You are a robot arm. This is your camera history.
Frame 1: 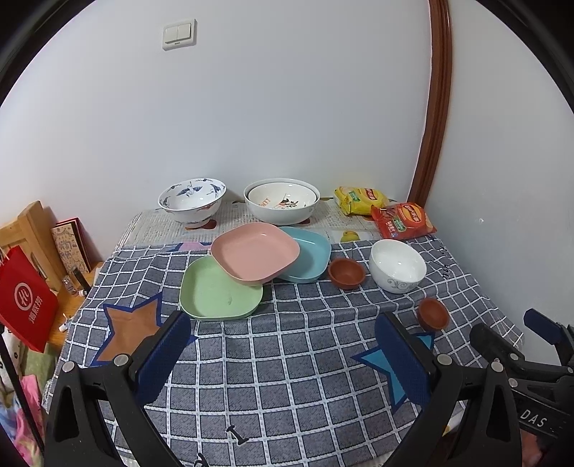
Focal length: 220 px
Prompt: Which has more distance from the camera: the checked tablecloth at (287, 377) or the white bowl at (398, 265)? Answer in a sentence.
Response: The white bowl is more distant.

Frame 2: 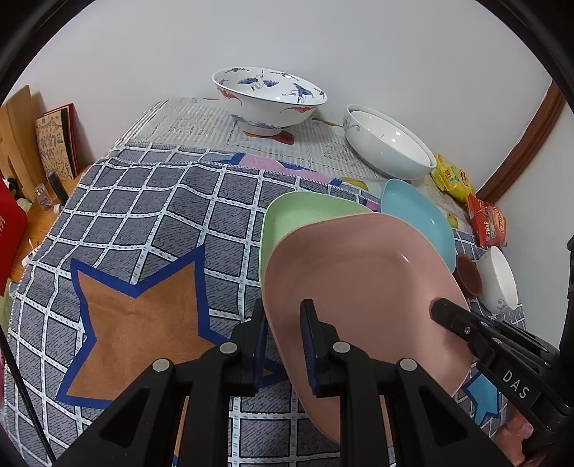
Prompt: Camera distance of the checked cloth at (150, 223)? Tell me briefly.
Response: Estimated at 16.6 centimetres.

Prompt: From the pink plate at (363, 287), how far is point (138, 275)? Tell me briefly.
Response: 16.5 centimetres or so.

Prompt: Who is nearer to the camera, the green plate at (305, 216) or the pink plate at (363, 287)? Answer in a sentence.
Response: It's the pink plate.

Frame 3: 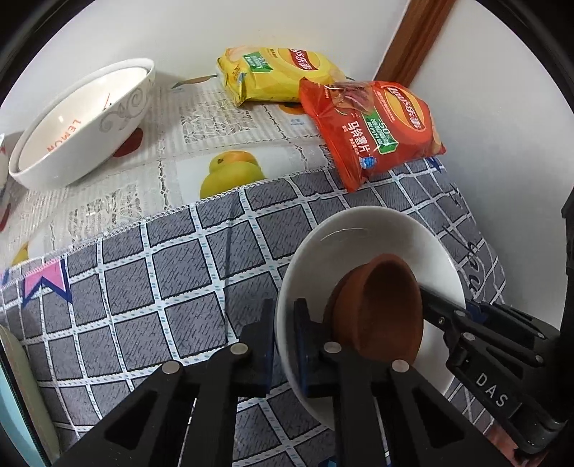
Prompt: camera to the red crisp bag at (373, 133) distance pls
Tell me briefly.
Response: Close to 16.4 centimetres.

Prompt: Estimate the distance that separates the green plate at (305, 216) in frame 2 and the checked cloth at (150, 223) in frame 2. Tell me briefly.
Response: About 15.0 centimetres, straight-line.

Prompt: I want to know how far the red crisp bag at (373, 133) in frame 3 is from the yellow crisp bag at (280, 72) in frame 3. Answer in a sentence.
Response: It comes to 12.9 centimetres.

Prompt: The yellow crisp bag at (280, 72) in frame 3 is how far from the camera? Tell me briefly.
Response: Around 18.8 centimetres.

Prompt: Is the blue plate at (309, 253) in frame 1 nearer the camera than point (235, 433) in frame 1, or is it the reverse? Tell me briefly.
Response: Going with point (235, 433) in frame 1.

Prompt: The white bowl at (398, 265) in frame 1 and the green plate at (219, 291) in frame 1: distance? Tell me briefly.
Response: Around 36.4 centimetres.

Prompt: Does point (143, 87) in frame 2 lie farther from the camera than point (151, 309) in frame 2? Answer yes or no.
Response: yes

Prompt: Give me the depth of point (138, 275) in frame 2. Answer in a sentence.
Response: I'd say 13.6 centimetres.

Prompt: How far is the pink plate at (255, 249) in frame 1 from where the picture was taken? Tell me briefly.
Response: Roughly 42.5 centimetres from the viewpoint.

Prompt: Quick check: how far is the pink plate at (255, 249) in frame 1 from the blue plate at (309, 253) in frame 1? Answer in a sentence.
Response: I'd say 11.7 centimetres.

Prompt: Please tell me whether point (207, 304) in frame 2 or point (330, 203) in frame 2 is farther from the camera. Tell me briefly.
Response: Probably point (330, 203) in frame 2.

